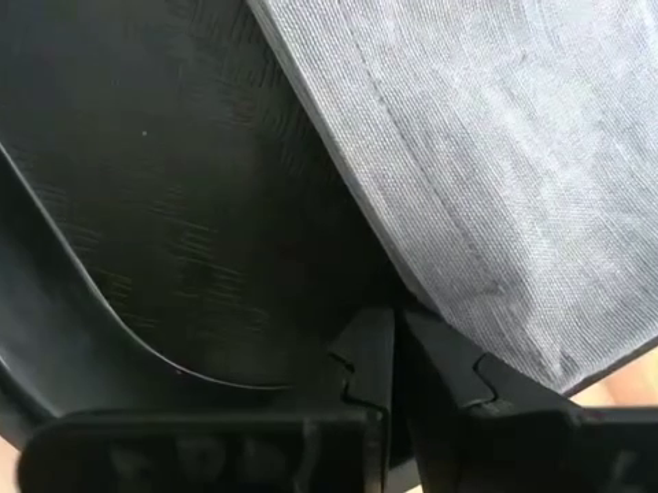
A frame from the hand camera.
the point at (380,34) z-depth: 9.2 cm
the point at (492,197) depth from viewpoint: 9.4 cm
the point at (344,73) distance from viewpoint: 9.2 cm
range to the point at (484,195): 9.4 cm
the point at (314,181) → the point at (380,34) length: 3.4 cm
